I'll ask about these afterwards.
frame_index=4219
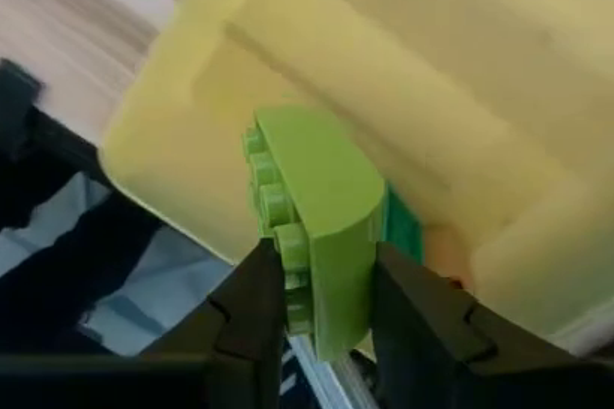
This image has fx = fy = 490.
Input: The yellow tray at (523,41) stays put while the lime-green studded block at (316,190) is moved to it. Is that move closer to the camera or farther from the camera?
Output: farther
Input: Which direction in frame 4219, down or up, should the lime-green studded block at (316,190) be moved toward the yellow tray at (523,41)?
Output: up
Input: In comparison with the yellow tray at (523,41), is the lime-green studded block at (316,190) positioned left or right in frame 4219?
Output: left
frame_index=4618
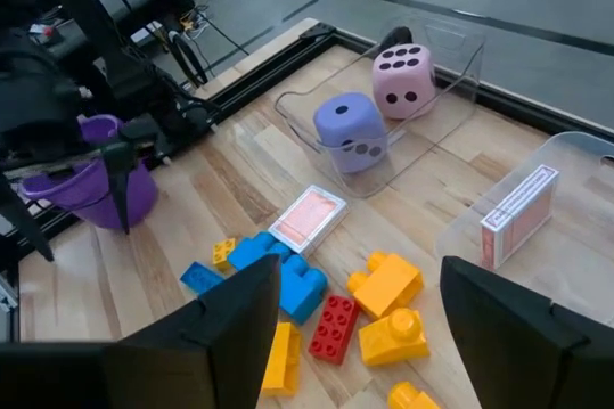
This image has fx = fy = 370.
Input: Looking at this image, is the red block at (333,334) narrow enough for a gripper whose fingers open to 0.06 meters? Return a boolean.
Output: true
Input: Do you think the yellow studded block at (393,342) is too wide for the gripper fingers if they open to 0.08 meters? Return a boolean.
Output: false
